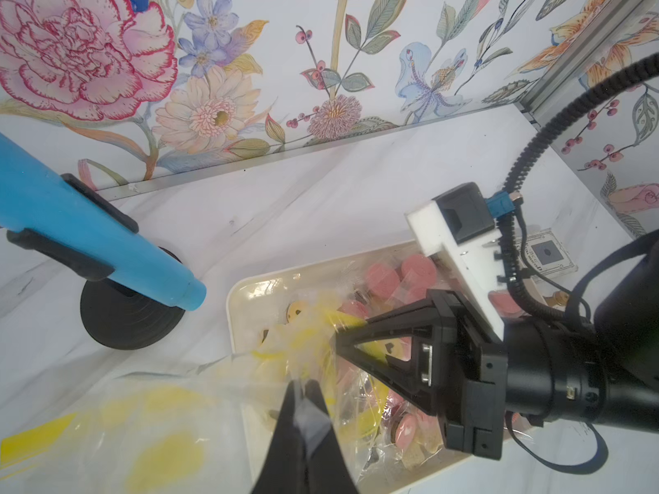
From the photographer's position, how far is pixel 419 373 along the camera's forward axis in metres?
0.20

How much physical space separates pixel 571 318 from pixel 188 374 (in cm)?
32.4

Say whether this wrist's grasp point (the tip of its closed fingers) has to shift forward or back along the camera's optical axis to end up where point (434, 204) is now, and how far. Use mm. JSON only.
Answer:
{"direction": "forward", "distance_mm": 87}

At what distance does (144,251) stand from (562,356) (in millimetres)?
263

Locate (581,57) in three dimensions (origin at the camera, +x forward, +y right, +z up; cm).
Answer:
(53.6, 45.1, 32.1)

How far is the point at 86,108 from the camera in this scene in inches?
10.62

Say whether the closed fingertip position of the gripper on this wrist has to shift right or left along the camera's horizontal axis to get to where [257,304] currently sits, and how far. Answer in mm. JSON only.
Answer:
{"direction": "left", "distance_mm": 77}

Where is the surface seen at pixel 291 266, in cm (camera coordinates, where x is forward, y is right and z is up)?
(35.6, -5.1, -2.3)

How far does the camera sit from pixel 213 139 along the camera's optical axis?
1.221 feet

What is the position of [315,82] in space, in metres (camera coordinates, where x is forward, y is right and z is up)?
(0.368, -0.020, 0.207)

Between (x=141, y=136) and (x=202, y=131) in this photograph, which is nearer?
(x=141, y=136)

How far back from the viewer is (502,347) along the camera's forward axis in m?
0.16

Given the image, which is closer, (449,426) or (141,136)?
(449,426)

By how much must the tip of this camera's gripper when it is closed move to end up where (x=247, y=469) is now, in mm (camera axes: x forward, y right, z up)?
(164, -70, -148)

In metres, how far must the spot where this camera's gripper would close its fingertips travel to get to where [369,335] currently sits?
0.12

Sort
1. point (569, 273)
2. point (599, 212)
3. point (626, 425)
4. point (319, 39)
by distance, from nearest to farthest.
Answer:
point (626, 425), point (319, 39), point (569, 273), point (599, 212)

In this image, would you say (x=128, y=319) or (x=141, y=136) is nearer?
(x=128, y=319)

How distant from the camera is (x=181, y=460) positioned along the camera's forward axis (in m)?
0.25

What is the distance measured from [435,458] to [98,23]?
49.6cm

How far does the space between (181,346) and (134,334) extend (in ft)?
0.16

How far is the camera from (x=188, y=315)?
0.31 metres

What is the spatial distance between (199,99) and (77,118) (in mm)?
130

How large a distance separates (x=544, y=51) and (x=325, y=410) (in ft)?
2.26

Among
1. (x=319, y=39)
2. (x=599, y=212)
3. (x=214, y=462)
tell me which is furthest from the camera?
(x=599, y=212)

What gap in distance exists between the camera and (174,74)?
0.28 metres

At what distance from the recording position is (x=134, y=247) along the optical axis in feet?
0.55

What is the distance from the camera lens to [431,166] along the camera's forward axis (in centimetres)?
47.6
